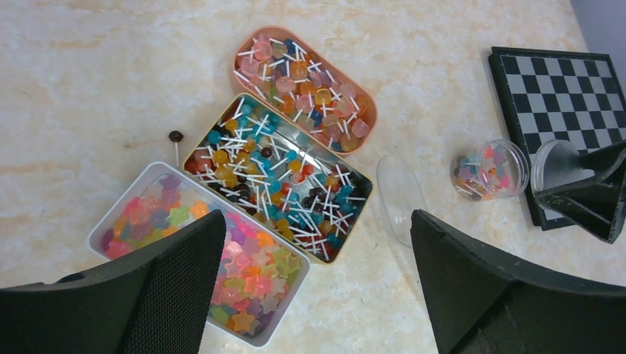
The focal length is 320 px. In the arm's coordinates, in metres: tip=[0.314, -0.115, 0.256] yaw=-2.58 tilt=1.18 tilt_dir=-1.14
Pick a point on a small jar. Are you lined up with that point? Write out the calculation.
Small jar: pixel (489, 171)
Spot straight below the gripper: (258, 248)
Error right in the picture ≈ 0.313 m
Error up in the picture ≈ 0.110 m
Picture right, in the arm's axes = (cos(yaw), sin(yaw)) = (cos(-2.58), sin(-2.58)) = (-0.846, -0.533)
Picture up, in the arm's axes = (-sin(yaw), cos(yaw)) = (0.533, -0.846)
Move = error right · picture right + error up · picture up = 0.313 · (-0.846, -0.533) + 0.110 · (0.533, -0.846) = (-0.206, -0.260) m
Goal = tip + move = (0.314, -0.115) + (-0.206, -0.260) = (0.108, -0.375) m
Distance to move = √((-0.206)² + (-0.260)²) = 0.332 m
Lined up (within 0.02 m)? 0.332 ≥ 0.02, so no
